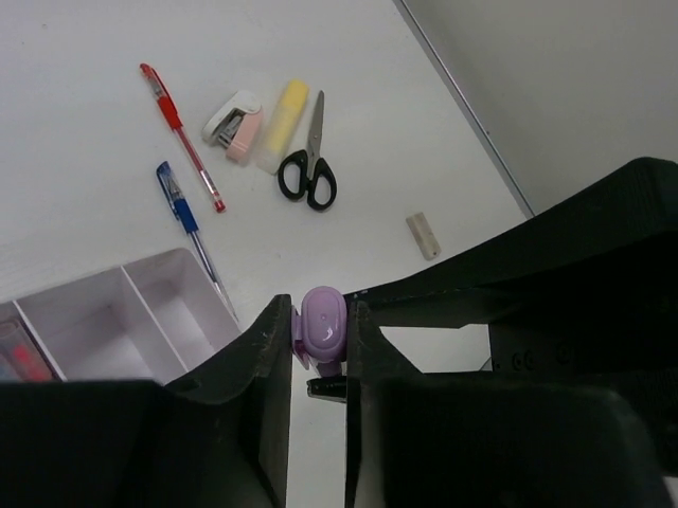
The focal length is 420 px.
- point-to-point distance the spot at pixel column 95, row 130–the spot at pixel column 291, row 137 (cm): 18.2
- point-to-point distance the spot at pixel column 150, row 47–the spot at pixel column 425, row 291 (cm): 37.6
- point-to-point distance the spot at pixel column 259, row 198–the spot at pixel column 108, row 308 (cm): 16.3
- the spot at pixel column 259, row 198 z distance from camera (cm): 38.8
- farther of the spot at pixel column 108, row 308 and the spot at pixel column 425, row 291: spot at pixel column 108, row 308
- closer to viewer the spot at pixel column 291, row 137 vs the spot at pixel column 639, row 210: spot at pixel column 639, row 210
